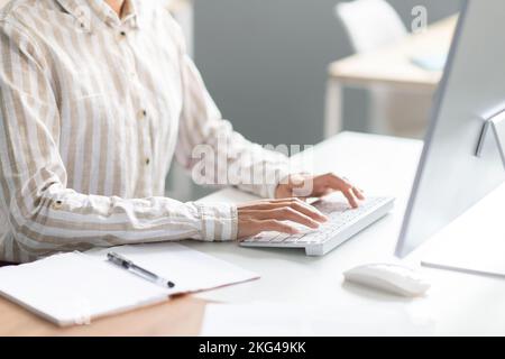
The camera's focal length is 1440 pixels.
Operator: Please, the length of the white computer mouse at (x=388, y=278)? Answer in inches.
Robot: It's 4.5 inches long.
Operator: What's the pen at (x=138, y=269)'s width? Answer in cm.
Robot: That'd be about 1.0 centimetres.
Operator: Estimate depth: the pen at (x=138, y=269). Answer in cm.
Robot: It's 198.0 centimetres away.
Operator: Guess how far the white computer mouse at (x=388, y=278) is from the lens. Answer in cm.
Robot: It's 193.6 centimetres away.
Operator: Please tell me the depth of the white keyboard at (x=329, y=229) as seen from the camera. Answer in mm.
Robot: Looks like 2124 millimetres.
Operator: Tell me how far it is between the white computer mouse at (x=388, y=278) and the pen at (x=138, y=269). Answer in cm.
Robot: 34.3 centimetres or so.
